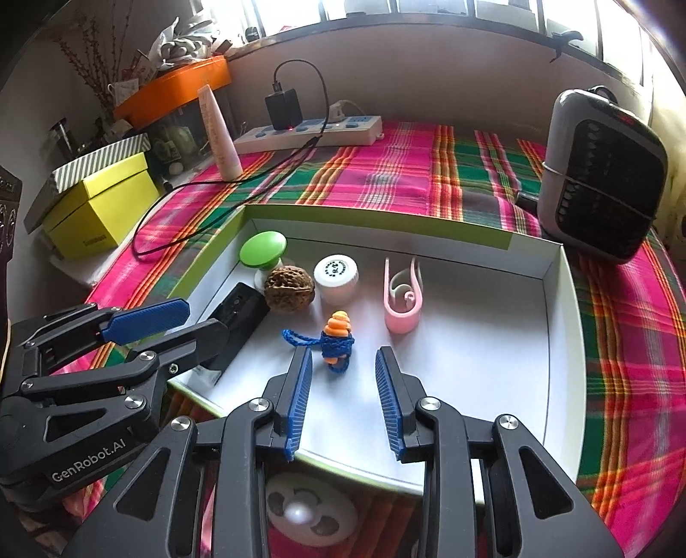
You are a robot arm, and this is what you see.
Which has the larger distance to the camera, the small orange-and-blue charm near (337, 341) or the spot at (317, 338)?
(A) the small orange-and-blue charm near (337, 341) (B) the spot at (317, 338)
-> B
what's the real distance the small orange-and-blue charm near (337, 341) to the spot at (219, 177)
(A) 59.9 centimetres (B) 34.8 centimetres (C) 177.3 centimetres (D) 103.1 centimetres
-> B
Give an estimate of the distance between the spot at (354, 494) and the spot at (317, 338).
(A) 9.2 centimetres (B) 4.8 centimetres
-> A
